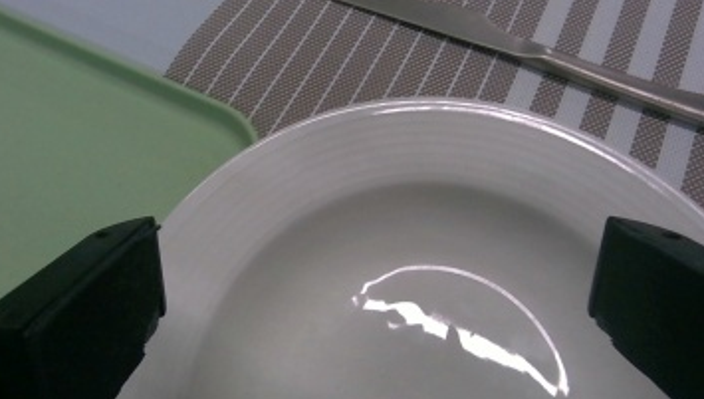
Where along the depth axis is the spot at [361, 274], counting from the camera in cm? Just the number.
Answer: 16.1
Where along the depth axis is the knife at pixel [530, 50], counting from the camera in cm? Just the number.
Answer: 20.5
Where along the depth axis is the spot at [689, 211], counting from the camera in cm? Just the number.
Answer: 14.5
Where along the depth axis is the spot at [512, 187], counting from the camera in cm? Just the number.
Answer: 15.5
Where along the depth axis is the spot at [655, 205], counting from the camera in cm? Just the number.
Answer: 14.7
